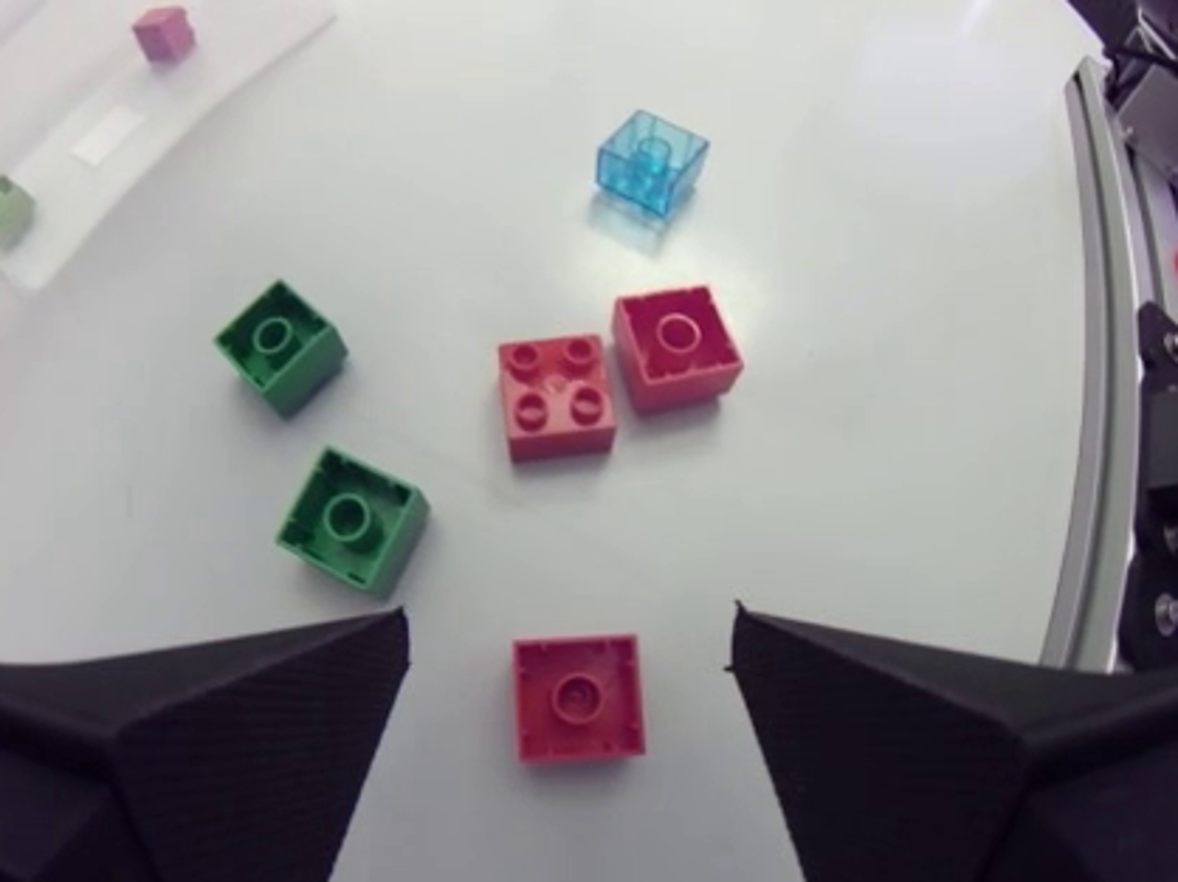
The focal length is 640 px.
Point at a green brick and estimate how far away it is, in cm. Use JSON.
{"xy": [359, 511], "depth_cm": 17.3}
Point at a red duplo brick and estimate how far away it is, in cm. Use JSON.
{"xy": [559, 421], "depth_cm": 18.2}
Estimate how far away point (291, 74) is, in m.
0.263
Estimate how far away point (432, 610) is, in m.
0.180
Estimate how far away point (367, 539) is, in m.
0.169
